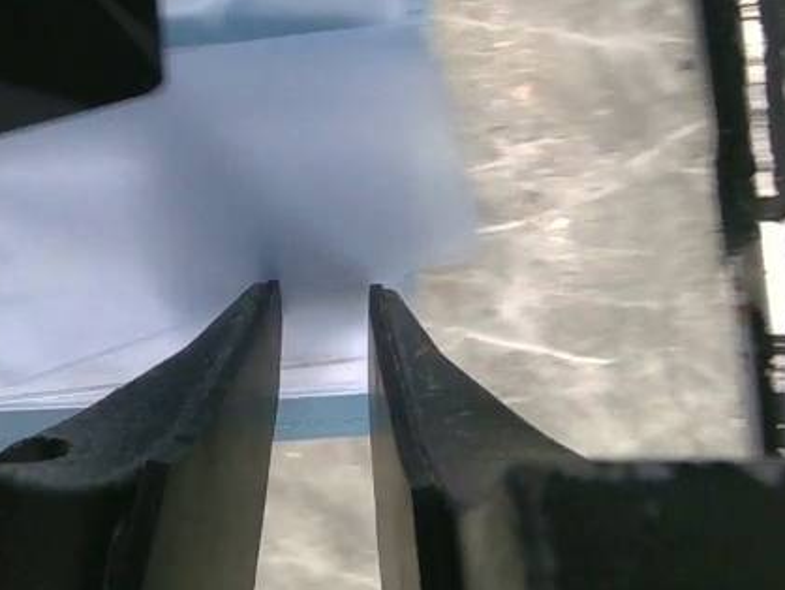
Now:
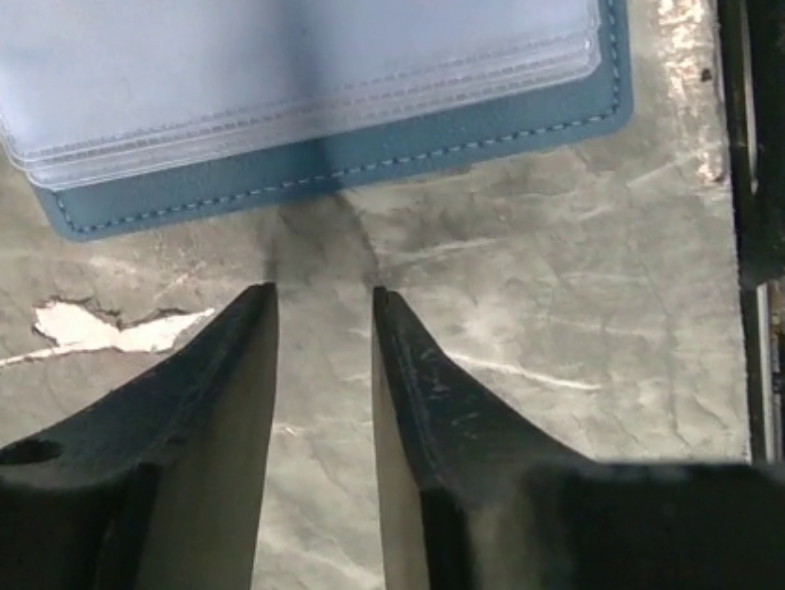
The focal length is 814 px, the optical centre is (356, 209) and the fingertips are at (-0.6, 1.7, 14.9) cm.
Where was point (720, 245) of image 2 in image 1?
[705, 216]
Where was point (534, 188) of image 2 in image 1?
[555, 171]
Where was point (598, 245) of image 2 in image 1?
[608, 222]
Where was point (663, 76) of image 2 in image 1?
[650, 68]
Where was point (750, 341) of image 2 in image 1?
[731, 305]
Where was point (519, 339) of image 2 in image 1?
[545, 318]
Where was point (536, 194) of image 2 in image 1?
[557, 177]
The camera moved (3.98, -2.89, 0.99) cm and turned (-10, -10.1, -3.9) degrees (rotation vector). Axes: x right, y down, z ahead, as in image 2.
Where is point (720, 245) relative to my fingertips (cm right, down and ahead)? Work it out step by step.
Match in image 1: (705, 216)
Lens distortion: small
Corrected for the turn = (705, 216) rotated by (10, 10.1, 3.9) degrees = (900, 98)
Shift in x = 900 - 720 = 180 px
Pixels from centre = 900 - 356 = 544 px
Depth = (focal length · move right - pixels from centre · move ahead) / shift = (814 · 3.98 - 544 · 0.99) / 180 = (3239.72 - 538.56) / 180 = 2701.16 / 180 = 15.0 cm
Right of the camera = (x - centre x) · depth / focal length = (720 - 356) · 15.0 / 814 = 6.7 cm
Down from the camera = (y - centre y) · depth / focal length = (245 - 209) · 15.0 / 814 = 0.7 cm
Offset = (right, down, depth) - fingertips = (6.7, 0.7, 15.0) - (-0.6, 1.7, 14.9) = (7.3, -1.0, 0.1) cm
Between the fingers? no
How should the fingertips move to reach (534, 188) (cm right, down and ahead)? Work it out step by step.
Match in image 1: (555, 171)
Lens distortion: small
Corrected for the turn = (555, 171) rotated by (10, 10.1, 3.9) degrees = (730, 39)
Shift in x = 730 - 534 = 196 px
Pixels from centre = 730 - 356 = 374 px
Depth = (focal length · move right - pixels from centre · move ahead) / shift = (814 · 3.98 - 374 · 0.99) / 196 = (3239.72 - 370.26) / 196 = 2869.46 / 196 = 14.6 cm
Right of the camera = (x - centre x) · depth / focal length = (534 - 356) · 14.6 / 814 = 3.2 cm
Down from the camera = (y - centre y) · depth / focal length = (188 - 209) · 14.6 / 814 = -0.4 cm
Offset = (right, down, depth) - fingertips = (3.2, -0.4, 14.6) - (-0.6, 1.7, 14.9) = (3.8, -2.1, -0.3) cm
Between the fingers? maybe
